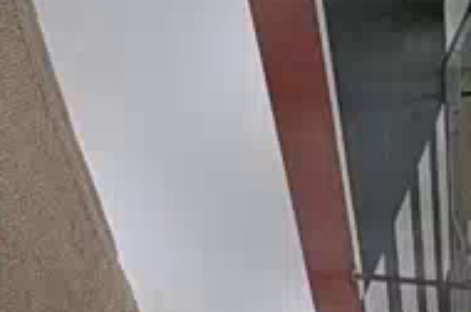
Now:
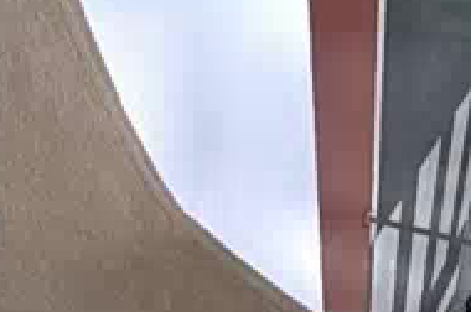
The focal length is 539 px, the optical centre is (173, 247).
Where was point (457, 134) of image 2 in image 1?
[424, 187]
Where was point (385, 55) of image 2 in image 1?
[341, 120]
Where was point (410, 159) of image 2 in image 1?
[384, 214]
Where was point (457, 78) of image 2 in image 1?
[413, 134]
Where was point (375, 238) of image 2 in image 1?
[365, 294]
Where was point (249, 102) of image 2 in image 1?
[214, 133]
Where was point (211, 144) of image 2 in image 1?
[184, 173]
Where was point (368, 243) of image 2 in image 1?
[358, 300]
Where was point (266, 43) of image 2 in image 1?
[222, 78]
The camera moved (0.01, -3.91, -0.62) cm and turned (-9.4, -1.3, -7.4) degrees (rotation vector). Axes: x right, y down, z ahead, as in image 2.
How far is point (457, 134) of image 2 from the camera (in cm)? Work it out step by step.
Same point in image 1: (424, 187)
Lens distortion: small
With the camera's turn undone = (424, 187) rotated by (9.4, 1.3, 7.4) degrees = (458, 130)
Disparity in y = 130 - 134 = -4 px, too small to triangulate
Depth by eye ~ 486.5 cm
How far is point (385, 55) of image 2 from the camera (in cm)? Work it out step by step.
Same point in image 1: (341, 120)
Lens distortion: small
With the camera's turn undone = (341, 120) rotated by (9.4, 1.3, 7.4) degrees = (385, 46)
Disparity in y = 46 - 55 = -9 px, too small to triangulate
Depth by eye ~ 296.9 cm
